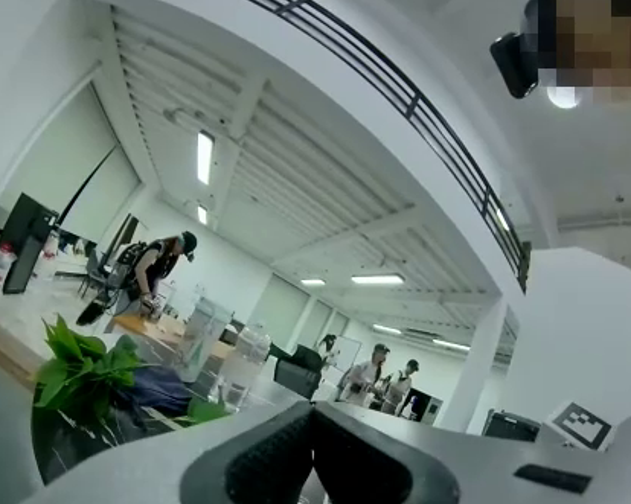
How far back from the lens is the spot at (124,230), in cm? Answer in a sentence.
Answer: The estimated depth of the spot at (124,230) from the camera is 452.8 centimeters.
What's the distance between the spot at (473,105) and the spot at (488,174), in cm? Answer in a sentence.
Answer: The estimated distance from the spot at (488,174) to the spot at (473,105) is 105.8 centimeters.
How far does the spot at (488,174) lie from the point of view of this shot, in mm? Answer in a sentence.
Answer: From the viewpoint of this photo, the spot at (488,174) is 3122 millimeters away.
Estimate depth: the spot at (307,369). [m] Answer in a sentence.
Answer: The estimated depth of the spot at (307,369) from the camera is 1.925 meters.
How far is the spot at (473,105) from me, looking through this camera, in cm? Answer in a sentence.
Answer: Measured from the camera, the spot at (473,105) is 284.3 centimeters away.
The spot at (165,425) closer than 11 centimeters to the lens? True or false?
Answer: False
